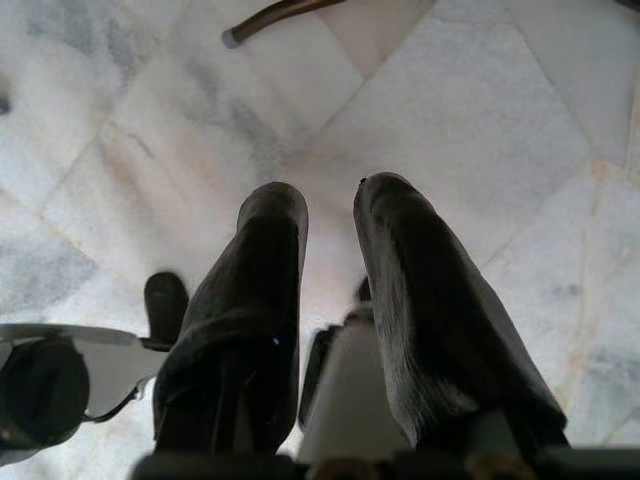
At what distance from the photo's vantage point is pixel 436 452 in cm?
6.1

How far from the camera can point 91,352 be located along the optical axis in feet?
1.29

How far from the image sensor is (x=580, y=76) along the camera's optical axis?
23.60 inches

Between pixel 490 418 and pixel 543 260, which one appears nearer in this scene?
pixel 490 418

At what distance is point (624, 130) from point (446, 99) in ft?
0.88

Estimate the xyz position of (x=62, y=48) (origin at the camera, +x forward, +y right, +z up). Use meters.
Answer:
(0.657, -0.418, 0.306)

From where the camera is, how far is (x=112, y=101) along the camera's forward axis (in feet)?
2.15

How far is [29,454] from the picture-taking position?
1.057ft

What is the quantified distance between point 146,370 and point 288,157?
359mm

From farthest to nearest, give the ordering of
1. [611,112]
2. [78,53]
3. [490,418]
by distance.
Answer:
[78,53] > [611,112] > [490,418]

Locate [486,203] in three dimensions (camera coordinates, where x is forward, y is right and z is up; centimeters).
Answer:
(61.7, 25.8, 4.9)

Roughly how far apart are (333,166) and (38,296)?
1.780 feet

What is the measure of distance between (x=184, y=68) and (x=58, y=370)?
48.4 cm

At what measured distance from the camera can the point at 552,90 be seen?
23.75 inches

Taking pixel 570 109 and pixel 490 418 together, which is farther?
pixel 570 109

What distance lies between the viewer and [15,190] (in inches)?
26.60

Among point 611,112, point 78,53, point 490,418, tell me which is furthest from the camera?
point 78,53

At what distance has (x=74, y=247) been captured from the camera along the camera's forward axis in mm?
670

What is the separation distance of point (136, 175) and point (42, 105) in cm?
19.8

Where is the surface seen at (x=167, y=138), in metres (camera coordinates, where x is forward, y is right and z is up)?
(0.649, -0.243, 0.157)

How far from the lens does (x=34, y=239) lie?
2.216 ft

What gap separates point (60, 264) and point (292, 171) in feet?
1.38

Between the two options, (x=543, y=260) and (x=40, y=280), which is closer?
(x=543, y=260)
